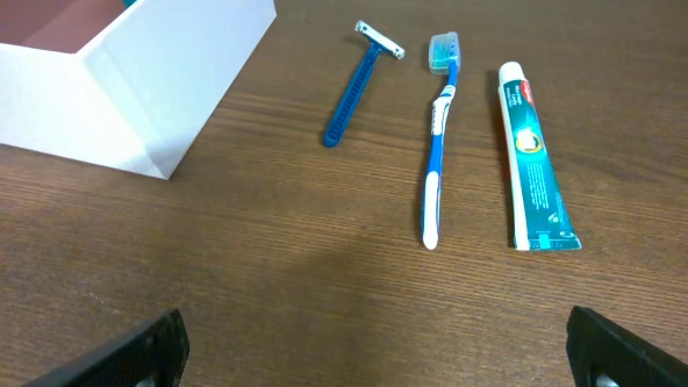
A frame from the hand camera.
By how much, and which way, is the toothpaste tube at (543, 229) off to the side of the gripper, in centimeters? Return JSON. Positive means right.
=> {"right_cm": 9.7}
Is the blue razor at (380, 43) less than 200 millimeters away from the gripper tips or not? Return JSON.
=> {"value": false}
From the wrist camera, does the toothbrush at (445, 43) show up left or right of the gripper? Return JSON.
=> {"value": "right"}
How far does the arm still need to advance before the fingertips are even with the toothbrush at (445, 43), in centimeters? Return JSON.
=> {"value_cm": 25.1}
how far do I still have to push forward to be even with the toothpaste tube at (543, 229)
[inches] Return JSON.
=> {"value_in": 4.4}
